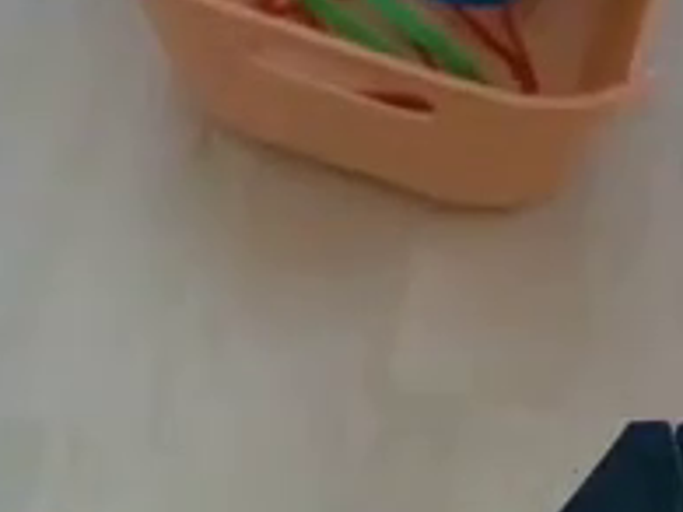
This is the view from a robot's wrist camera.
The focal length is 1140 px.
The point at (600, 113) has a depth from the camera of 25.8 cm.
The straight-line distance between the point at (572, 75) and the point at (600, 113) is 8.8 cm.
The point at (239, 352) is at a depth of 30.8 cm.
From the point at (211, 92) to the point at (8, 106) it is 6.5 cm.
